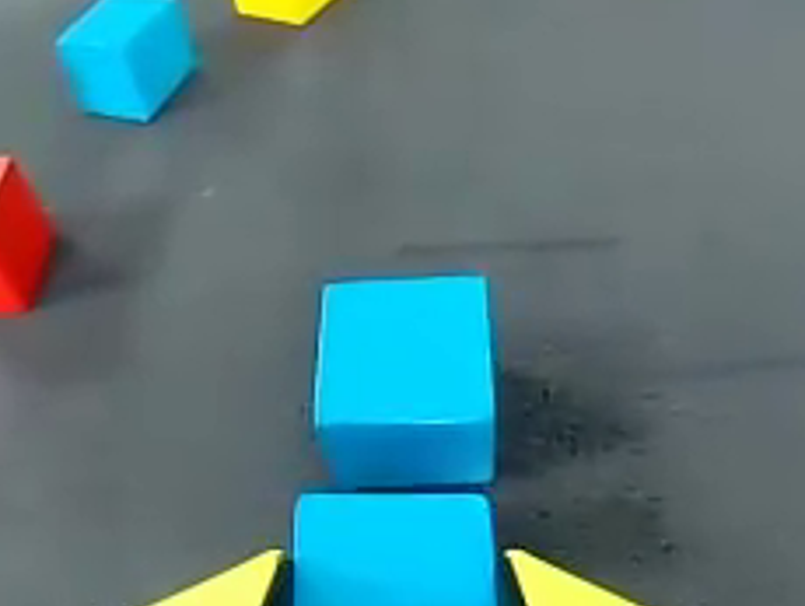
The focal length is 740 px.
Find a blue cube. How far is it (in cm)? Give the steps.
Pixel: (404, 369)
Opposite edges: (316, 381), (491, 381)
Size in pixels = 491 − 316 = 175 px
Actual size ≈ 3.0 cm
Depth = focal length × actual size ÷ size in pixels = 740 × 3.0 ÷ 175 = 12.7 cm
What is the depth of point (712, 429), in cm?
14.4
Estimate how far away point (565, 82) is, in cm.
21.4
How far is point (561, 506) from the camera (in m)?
0.138
